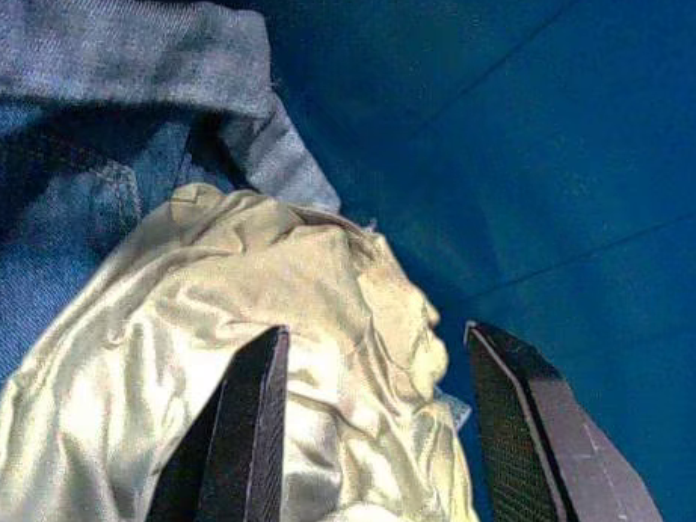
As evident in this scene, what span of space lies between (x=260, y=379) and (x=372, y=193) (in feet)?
0.616

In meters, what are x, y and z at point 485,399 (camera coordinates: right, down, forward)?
(0.023, 0.023, 0.105)

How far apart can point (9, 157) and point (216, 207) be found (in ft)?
0.251

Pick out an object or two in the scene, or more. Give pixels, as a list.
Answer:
- crumpled light green garment [320, 307]

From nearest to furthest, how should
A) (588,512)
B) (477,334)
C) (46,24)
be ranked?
(588,512)
(477,334)
(46,24)

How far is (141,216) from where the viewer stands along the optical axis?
0.222 meters

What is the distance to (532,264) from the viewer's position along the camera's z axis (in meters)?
0.237

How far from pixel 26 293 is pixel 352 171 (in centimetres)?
13.8

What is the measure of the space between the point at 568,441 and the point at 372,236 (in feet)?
0.579

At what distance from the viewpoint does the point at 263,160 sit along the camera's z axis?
254 mm

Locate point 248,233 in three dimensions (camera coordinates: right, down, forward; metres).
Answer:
(-0.037, -0.010, 0.226)

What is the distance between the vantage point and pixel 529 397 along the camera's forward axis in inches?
3.40

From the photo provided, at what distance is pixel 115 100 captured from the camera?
17.5 centimetres

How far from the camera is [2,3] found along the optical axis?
0.493ft

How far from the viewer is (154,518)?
7.2cm

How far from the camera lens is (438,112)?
0.735 feet

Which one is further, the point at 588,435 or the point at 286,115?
the point at 286,115

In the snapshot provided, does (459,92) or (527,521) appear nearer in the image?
(527,521)
